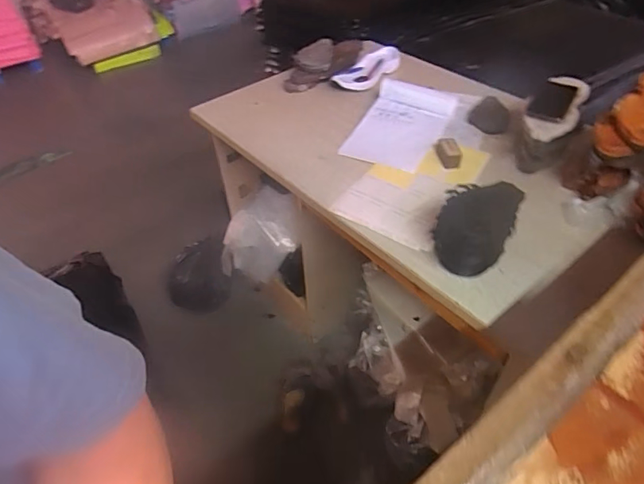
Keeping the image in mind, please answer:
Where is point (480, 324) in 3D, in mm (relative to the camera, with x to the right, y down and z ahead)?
(253, 132, 719)

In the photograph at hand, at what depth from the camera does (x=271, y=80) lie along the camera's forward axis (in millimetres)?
1301

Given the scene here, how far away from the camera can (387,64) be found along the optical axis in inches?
50.82

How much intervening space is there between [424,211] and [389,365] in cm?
48.3

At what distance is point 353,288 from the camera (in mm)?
1441

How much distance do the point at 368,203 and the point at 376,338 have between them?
492mm

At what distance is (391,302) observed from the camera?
51.30 inches

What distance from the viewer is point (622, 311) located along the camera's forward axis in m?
0.466

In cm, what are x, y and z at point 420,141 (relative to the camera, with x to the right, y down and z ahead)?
(23.3, -23.7, 106.3)

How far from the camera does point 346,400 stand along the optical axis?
1.313 metres

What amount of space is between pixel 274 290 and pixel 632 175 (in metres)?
1.073

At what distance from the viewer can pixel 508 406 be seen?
0.396 m

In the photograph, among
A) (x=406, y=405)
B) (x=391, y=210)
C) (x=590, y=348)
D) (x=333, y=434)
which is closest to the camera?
(x=590, y=348)

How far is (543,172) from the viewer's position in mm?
962

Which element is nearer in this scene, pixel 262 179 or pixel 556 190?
pixel 556 190

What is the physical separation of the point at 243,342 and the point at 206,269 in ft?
0.994

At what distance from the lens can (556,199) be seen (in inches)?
35.47

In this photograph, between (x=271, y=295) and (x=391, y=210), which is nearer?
(x=391, y=210)

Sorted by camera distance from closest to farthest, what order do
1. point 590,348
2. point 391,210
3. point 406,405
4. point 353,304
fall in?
point 590,348 → point 391,210 → point 406,405 → point 353,304

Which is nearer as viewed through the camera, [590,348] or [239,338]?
[590,348]

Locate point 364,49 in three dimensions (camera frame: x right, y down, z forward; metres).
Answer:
(0.130, -0.592, 1.387)

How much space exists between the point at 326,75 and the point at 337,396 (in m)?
0.923

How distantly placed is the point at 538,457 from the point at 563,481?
24mm
